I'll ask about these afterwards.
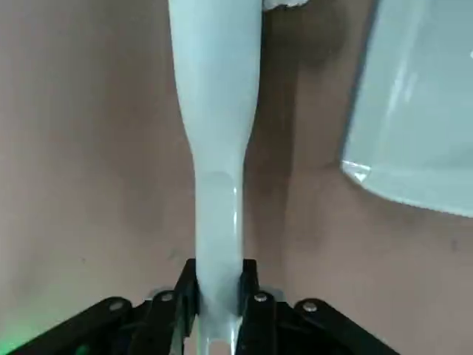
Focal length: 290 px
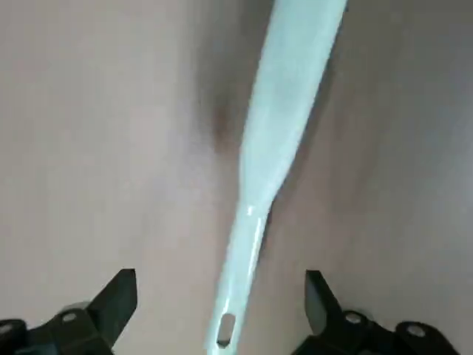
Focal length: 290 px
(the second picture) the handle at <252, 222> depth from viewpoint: 21.1 cm
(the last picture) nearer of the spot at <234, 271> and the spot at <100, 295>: The spot at <100, 295>
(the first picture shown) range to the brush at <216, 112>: 12.3 cm
